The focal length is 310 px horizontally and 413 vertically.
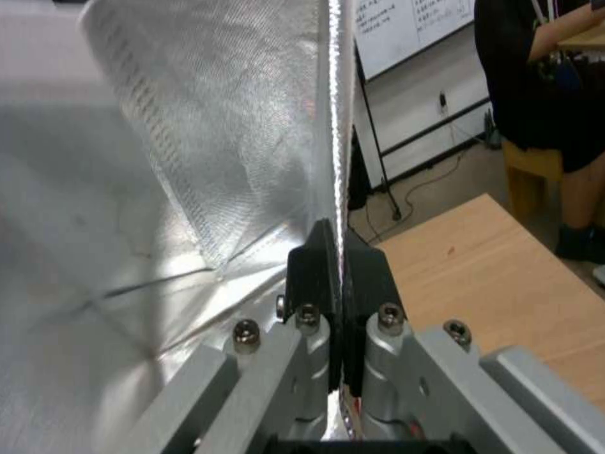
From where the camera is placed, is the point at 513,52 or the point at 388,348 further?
the point at 513,52

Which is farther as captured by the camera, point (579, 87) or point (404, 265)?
point (579, 87)

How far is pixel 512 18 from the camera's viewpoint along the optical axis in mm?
1255

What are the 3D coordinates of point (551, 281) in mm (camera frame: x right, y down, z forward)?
(348, 57, 424)

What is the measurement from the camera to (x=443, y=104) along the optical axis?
257.0cm

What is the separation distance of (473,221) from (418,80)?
2204mm

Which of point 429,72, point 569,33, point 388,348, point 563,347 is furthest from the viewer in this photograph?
point 429,72

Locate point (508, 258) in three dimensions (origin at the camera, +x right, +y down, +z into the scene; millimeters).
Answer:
(332, 38, 491)

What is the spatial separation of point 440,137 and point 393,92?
50.2cm

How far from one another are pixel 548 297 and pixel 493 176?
207.1 centimetres

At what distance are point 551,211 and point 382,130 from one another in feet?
4.360

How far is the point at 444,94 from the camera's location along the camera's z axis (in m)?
2.553

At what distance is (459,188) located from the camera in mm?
2265

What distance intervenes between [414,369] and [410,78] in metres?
2.751

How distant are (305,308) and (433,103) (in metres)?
2.832

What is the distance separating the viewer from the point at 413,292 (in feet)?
1.775

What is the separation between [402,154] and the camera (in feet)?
8.780

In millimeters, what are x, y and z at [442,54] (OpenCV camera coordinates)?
(1121, -1036, 2451)

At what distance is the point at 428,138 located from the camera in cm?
262.3

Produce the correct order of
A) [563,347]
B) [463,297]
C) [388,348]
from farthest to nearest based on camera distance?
1. [463,297]
2. [563,347]
3. [388,348]

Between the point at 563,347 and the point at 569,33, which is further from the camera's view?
the point at 569,33

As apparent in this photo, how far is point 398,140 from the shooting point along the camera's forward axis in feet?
8.793

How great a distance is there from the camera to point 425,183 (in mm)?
2542
